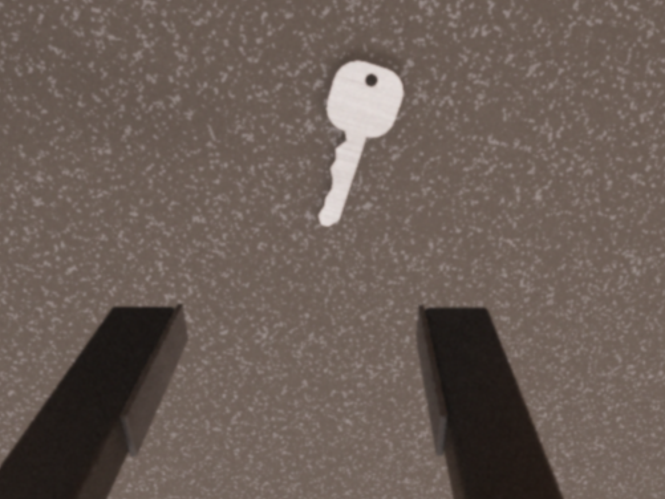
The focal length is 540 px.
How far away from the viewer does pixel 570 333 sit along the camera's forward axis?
208 millimetres

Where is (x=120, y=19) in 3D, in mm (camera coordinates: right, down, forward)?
(-57, -62, 147)

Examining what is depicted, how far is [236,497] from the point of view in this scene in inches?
9.92

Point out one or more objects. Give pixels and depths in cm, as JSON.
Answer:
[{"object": "key", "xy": [359, 122], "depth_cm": 16.0}]

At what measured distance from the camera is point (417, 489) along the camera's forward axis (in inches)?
9.99

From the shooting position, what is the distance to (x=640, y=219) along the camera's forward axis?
182mm

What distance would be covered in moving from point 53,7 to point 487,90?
0.401ft

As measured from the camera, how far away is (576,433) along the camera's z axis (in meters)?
0.24

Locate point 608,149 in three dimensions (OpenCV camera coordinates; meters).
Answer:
(0.089, -0.032, 0.169)

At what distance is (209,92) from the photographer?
0.16 m

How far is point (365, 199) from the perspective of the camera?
17.6cm

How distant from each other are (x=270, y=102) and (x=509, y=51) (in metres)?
0.07

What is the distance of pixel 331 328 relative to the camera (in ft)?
0.67
